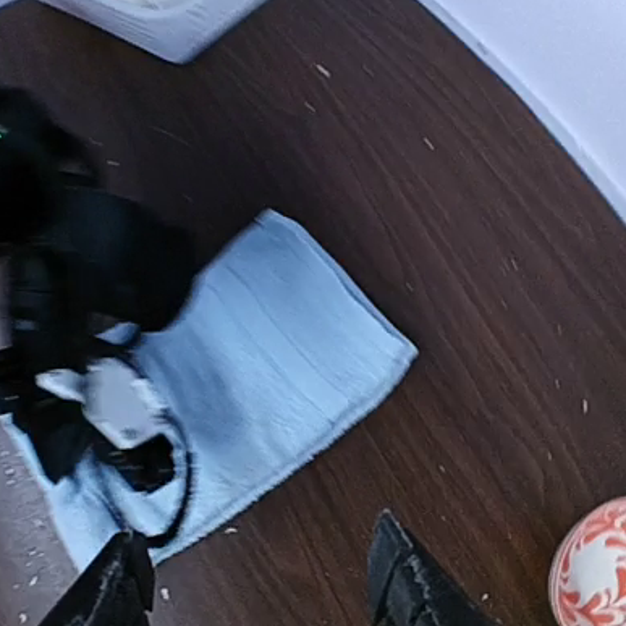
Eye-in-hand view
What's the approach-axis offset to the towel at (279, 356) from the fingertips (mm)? 289 millimetres
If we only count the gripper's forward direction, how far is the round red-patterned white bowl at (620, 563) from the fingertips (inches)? 4.7 inches
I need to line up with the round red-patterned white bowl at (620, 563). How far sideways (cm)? 26.1 centimetres to the right
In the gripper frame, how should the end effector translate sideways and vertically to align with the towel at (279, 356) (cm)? 1.7 centimetres to the right, then 14.2 centimetres down
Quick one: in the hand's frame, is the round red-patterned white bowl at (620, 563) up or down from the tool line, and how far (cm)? 22.5 centimetres down
